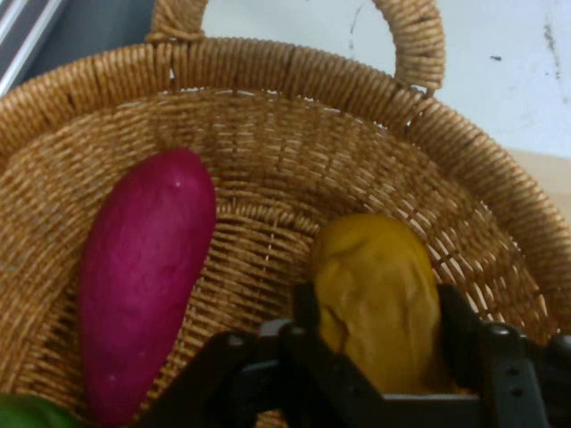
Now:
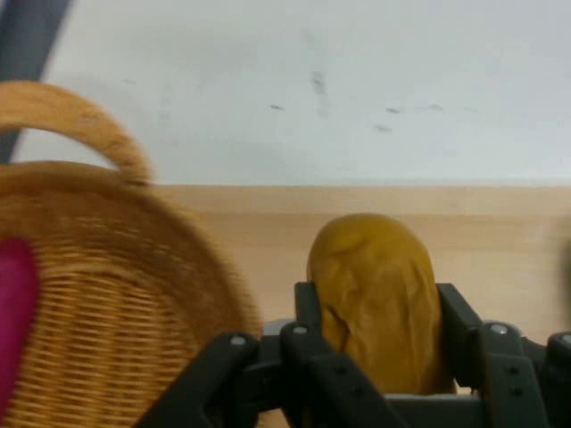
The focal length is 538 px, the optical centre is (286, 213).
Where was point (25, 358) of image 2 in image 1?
[174, 318]
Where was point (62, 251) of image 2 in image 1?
[232, 186]
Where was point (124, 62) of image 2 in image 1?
out of view
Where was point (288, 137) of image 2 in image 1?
[512, 95]
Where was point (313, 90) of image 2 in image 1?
[543, 45]
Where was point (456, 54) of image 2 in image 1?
out of view
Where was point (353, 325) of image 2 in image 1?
moved
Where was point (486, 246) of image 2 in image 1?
out of view
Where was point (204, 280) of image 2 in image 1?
[467, 245]
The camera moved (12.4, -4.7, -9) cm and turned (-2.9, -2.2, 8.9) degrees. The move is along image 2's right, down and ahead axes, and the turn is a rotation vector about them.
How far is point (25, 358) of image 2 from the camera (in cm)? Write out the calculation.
In image 1: (174, 318)
Lens distortion: small
Without the rotation = (174, 318) rotated by (2.9, 2.2, -8.9) degrees = (211, 304)
Disparity in x = 211 − 25 = 186 px
Pixels from centre = 211 − 286 = -75 px
Depth = (focal length × move right − pixels from centre × move ahead) ÷ disparity = (538 × 12.4 − (-75) × (-9)) ÷ 186 = (6671.2 − 675) ÷ 186 = 5996.2 ÷ 186 = 32.2 cm
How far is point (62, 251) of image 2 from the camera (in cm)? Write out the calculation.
In image 1: (232, 186)
Lens distortion: small
Without the rotation = (232, 186) rotated by (2.9, 2.2, -8.9) degrees = (247, 166)
Disparity in x = 247 − 62 = 185 px
Pixels from centre = 247 − 286 = -39 px
Depth = (focal length × move right − pixels from centre × move ahead) ÷ disparity = (538 × 12.4 − (-39) × (-9)) ÷ 185 = (6671.2 − 351) ÷ 185 = 6320.2 ÷ 185 = 34.2 cm
